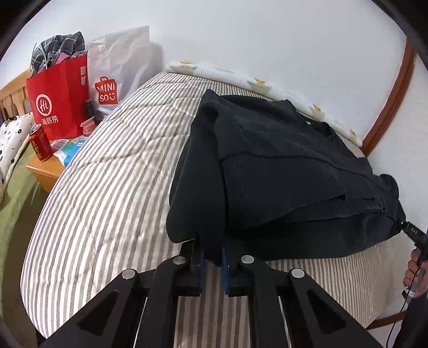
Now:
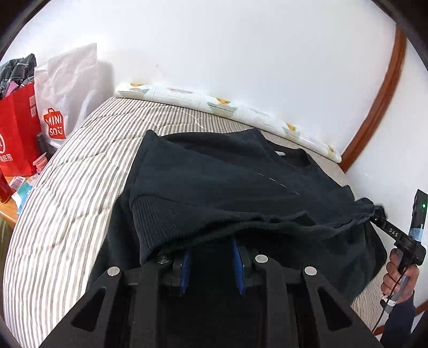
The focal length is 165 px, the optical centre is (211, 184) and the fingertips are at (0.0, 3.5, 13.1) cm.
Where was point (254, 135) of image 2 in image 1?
[287, 104]
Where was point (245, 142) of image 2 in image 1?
[280, 107]
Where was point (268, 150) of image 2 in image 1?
[299, 118]
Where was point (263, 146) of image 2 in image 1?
[294, 114]
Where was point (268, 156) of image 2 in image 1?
[299, 122]
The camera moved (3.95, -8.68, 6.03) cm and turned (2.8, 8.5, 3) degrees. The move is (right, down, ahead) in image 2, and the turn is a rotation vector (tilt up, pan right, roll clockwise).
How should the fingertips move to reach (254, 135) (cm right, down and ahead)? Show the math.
Same point in image 1: (287, 104)
Lens distortion: too large to triangulate
Depth ~ 31.9 cm
Right of the camera ~ 8.8 cm
Down from the camera ~ -10.2 cm
From the fingertips = (right, down, depth) - fingertips = (8.8, -10.2, 31.9) - (0.0, 3.5, 13.1) = (8.8, -13.7, 18.8) cm
Would the fingertips close on that exact spot? no
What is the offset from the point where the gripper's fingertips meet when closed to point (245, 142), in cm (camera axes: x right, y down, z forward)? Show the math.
Same point in image 1: (280, 107)
Lens distortion: too large to triangulate
Depth ~ 29.7 cm
Right of the camera ~ 6.4 cm
Down from the camera ~ -8.0 cm
From the fingertips = (right, down, depth) - fingertips = (6.4, -8.0, 29.7) - (0.0, 3.5, 13.1) = (6.4, -11.5, 16.6) cm
Would the fingertips close on that exact spot? no
